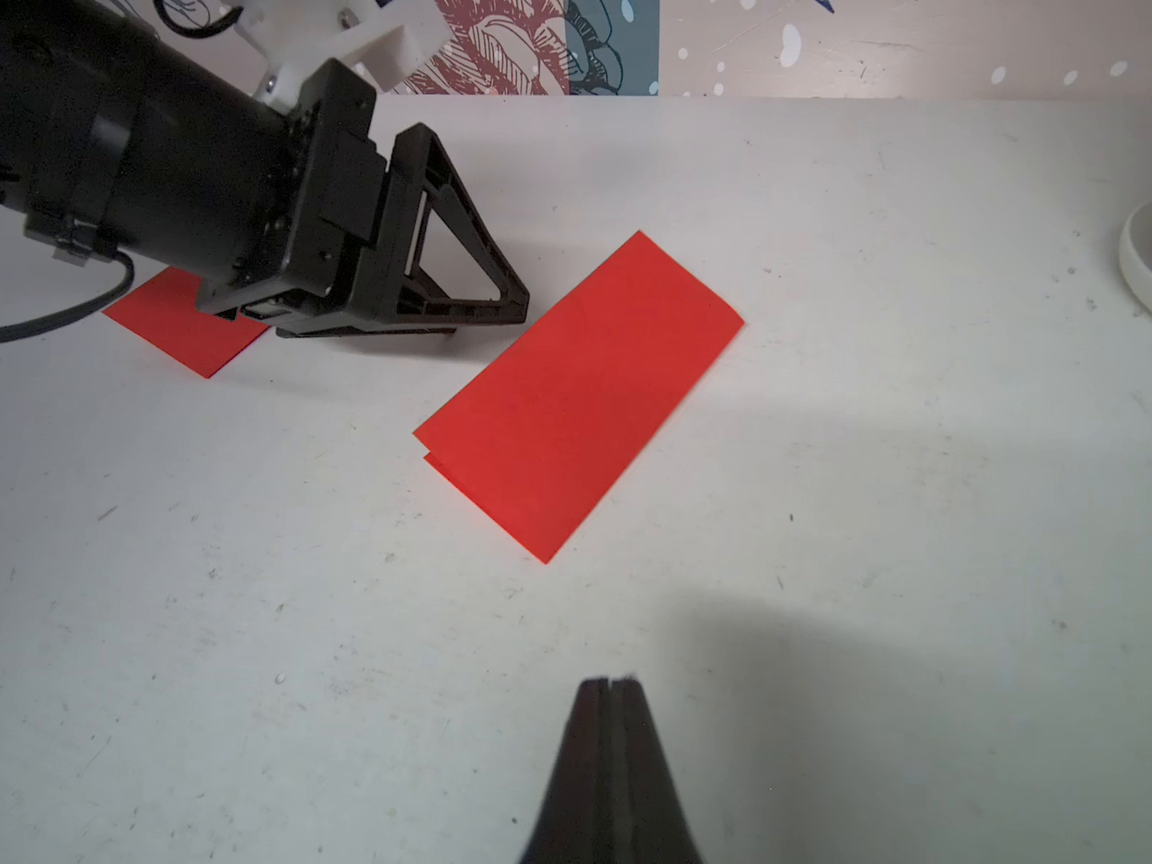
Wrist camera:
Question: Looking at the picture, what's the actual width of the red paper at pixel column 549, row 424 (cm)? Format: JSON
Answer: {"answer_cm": 7.3}

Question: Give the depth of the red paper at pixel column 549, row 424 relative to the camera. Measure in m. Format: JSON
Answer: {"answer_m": 0.208}

